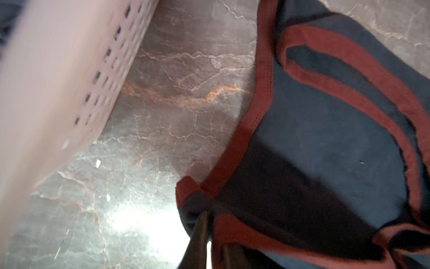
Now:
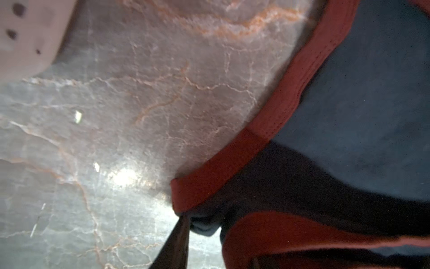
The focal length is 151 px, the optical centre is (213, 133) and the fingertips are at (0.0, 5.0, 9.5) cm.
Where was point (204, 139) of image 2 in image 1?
[183, 171]
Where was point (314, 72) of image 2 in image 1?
[256, 126]
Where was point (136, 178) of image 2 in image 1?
[136, 204]
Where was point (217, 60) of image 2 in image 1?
[188, 119]
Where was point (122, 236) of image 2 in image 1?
[124, 254]
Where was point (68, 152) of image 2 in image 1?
[89, 188]
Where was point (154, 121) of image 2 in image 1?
[148, 161]
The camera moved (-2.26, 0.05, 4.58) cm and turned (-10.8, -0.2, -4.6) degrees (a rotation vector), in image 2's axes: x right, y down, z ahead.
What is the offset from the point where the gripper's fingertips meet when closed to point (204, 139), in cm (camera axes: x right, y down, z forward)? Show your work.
Same point in image 1: (183, 171)
Lens distortion: small
With the camera's turn undone = (183, 171) rotated by (10.8, 0.2, 4.6) degrees = (183, 139)
Shift in x = 183 − 204 = -21 px
Pixels from centre = 183 − 213 = -30 px
Depth = (focal length × move right − pixels from centre × move ahead) / shift = (151 × (-2.26) − (-30) × 4.58) / (-21) = (-341.26 − (-137.4)) / (-21) = -203.86 / (-21) = 9.7 cm
Right of the camera = (x − centre x) × depth / focal length = (204 − 213) × 9.7 / 151 = -0.6 cm
Down from the camera = (y − centre y) × depth / focal length = (139 − 133) × 9.7 / 151 = 0.4 cm
Offset = (right, down, depth) − fingertips = (-0.6, 0.4, 9.7) − (0.0, 5.0, 9.5) = (-0.6, -4.6, 0.2) cm
Would the fingertips close on that exact spot? no
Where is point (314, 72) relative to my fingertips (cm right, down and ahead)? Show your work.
Same point in image 1: (256, 126)
Lens distortion: small
With the camera's turn undone = (256, 126) rotated by (10.8, 0.2, 4.6) degrees = (259, 101)
Shift in x = 259 − 314 = -55 px
Pixels from centre = 259 − 213 = 46 px
Depth = (focal length × move right − pixels from centre × move ahead) / shift = (151 × (-2.26) − 46 × 4.58) / (-55) = (-341.26 − 210.68) / (-55) = -551.94 / (-55) = 10.0 cm
Right of the camera ≈ 6.7 cm
Down from the camera ≈ -3.8 cm
Offset = (right, down, depth) − fingertips = (6.7, -3.8, 10.0) − (0.0, 5.0, 9.5) = (6.7, -8.8, 0.5) cm
Would the fingertips close on that exact spot? no
